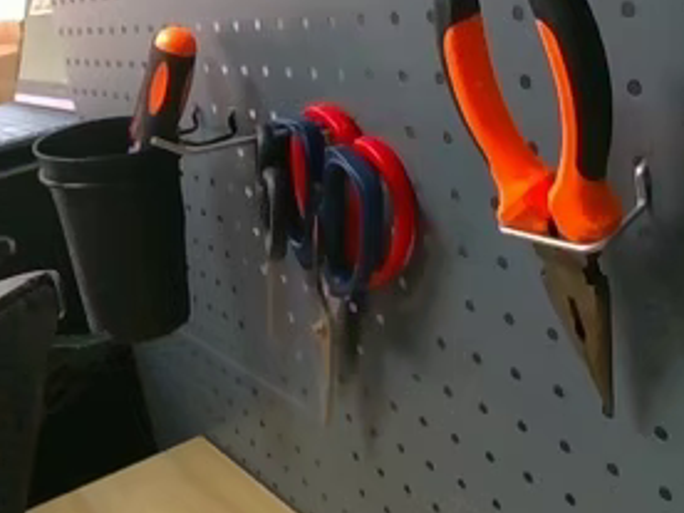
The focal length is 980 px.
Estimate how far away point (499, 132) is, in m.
0.301
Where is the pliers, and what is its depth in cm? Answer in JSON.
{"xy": [558, 204], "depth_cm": 28.4}
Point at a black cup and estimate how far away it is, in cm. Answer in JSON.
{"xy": [117, 201], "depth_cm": 51.6}
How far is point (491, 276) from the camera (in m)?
0.374
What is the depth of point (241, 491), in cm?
65.9
